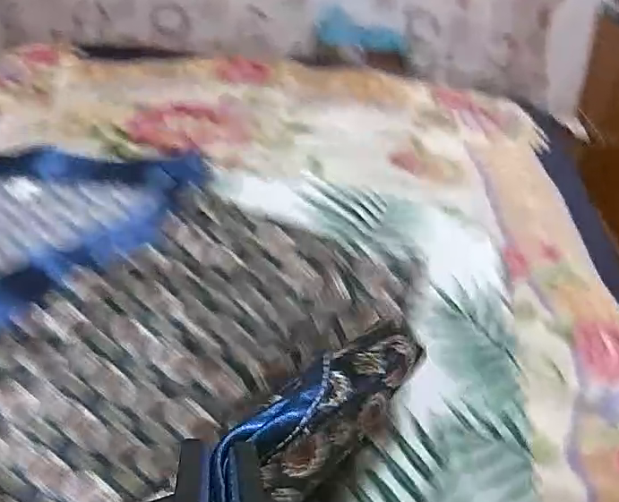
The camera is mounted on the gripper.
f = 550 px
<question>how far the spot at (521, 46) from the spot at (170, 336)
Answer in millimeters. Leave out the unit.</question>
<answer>1984</answer>
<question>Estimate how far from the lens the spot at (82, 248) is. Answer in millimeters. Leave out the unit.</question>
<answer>267</answer>
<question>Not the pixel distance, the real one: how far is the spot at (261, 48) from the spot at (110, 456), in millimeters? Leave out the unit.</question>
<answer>1968</answer>
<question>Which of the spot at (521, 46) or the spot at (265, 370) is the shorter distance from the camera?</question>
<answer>spot at (265, 370)</answer>
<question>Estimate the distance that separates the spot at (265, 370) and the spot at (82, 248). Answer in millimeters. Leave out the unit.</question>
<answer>122</answer>
